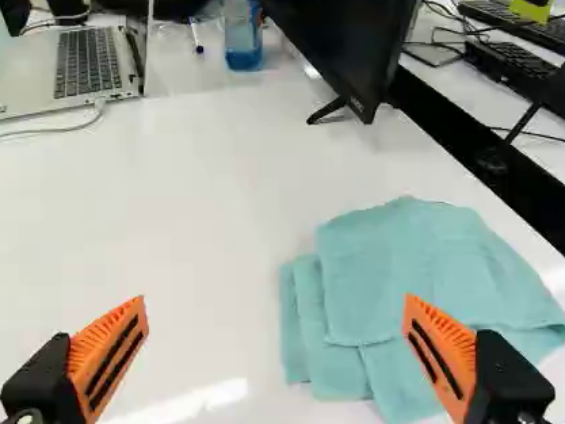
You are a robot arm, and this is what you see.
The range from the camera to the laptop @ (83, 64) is 57.6 cm.
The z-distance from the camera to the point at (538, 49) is 69.5 cm.
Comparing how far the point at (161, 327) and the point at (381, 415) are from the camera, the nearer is the point at (381, 415).
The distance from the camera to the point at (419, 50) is 66.0 cm.
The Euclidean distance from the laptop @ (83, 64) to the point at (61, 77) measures 5.4 cm.
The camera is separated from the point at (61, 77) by 54.0 cm.
